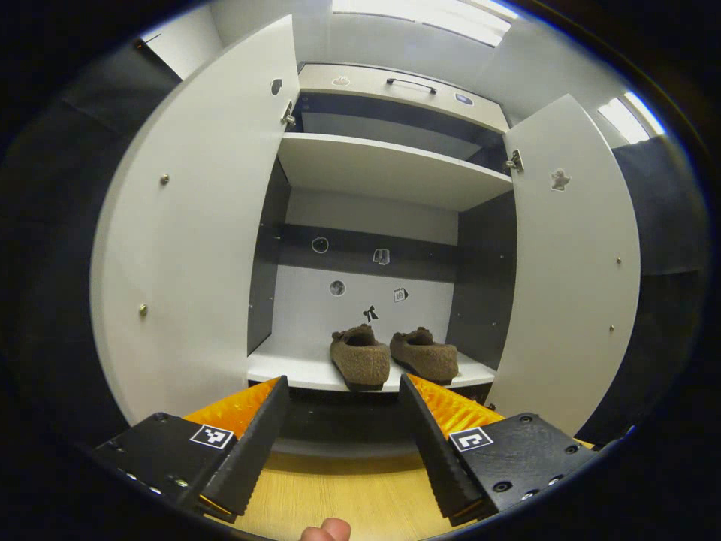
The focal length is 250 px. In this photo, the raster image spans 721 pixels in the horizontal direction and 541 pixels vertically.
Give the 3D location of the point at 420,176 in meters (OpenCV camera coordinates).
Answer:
(0.128, -0.225, 0.458)

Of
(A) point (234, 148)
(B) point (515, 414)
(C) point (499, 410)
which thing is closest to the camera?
(A) point (234, 148)

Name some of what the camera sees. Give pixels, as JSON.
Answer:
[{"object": "white wall", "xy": [402, 46]}]

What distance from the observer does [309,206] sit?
1.946 ft

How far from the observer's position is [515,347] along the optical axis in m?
0.34

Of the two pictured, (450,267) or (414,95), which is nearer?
(414,95)

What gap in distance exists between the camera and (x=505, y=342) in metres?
0.37

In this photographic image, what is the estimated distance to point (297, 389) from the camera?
57.3 cm

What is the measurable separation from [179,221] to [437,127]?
560mm

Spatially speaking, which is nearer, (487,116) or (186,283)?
(186,283)

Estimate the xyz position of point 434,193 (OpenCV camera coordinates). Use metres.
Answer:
(0.180, -0.212, 0.536)

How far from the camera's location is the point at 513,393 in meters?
0.30

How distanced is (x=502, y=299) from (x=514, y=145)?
14.18 inches

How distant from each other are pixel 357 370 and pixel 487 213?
473mm

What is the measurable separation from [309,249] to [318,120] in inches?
14.92

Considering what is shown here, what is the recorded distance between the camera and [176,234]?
0.433 feet

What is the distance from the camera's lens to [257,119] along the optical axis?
21.5 centimetres

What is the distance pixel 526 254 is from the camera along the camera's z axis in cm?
34.8
